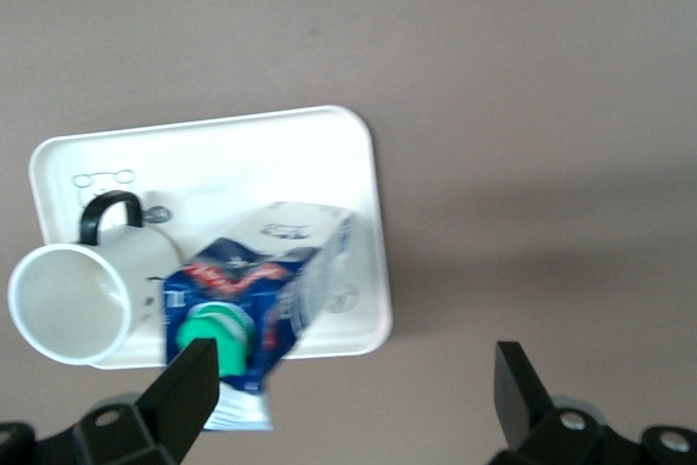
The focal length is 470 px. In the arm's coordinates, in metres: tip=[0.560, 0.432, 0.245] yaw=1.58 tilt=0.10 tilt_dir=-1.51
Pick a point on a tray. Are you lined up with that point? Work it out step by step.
Tray: pixel (198, 173)
Going straight down, the gripper lands at: (405, 216)
Offset right in the picture ~ -0.184 m
Offset up in the picture ~ 0.038 m
Picture right, in the arm's axes = (cos(yaw), sin(yaw)) = (cos(1.58), sin(1.58)) = (-0.009, 1.000)
Picture up, in the arm's axes = (-sin(yaw), cos(yaw)) = (-1.000, -0.009)
Move = offset right * picture right + offset up * picture up = -0.184 * (-0.009, 1.000) + 0.038 * (-1.000, -0.009) = (-0.036, -0.184) m
Goal = tip + move = (0.560, 0.432) + (-0.036, -0.184) = (0.524, 0.248) m
Length of the move = sqrt((-0.036)**2 + (-0.184)**2) = 0.187 m
Lined up (within 0.02 m)? 0.187 >= 0.02, so no
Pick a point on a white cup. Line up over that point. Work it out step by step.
White cup: pixel (85, 302)
Going straight down, the gripper lands at: (405, 216)
Offset right in the picture ~ -0.277 m
Offset up in the picture ~ -0.071 m
Picture right, in the arm's axes = (cos(yaw), sin(yaw)) = (cos(1.58), sin(1.58)) = (-0.009, 1.000)
Picture up, in the arm's axes = (-sin(yaw), cos(yaw)) = (-1.000, -0.009)
Move = offset right * picture right + offset up * picture up = -0.277 * (-0.009, 1.000) + (-0.071) * (-1.000, -0.009) = (0.073, -0.276) m
Goal = tip + move = (0.560, 0.432) + (0.073, -0.276) = (0.633, 0.156) m
Length of the move = sqrt(0.073**2 + (-0.276)**2) = 0.285 m
Lined up before moving (within 0.02 m)? 0.285 >= 0.02, so no
